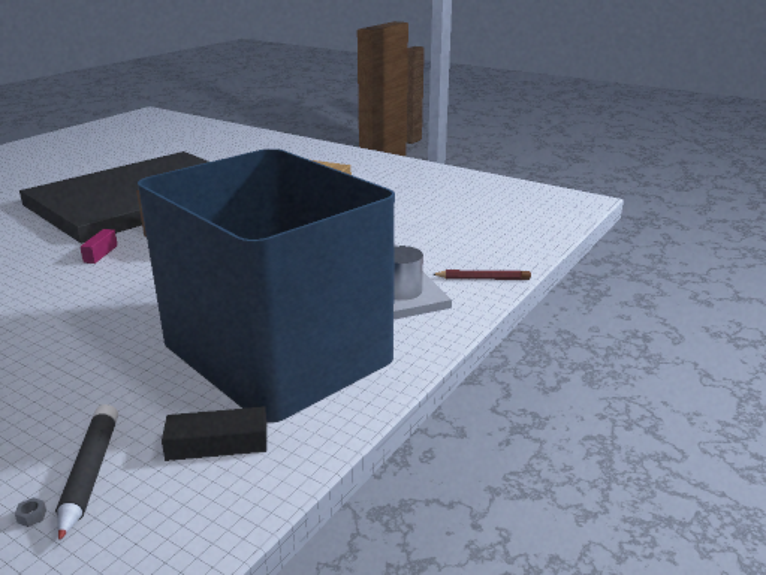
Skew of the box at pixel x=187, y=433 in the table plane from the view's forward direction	82°
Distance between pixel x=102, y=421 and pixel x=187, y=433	7 cm
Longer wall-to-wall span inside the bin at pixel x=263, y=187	17 cm
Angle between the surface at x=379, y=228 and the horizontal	90°
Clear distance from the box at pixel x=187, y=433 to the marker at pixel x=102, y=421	4 cm
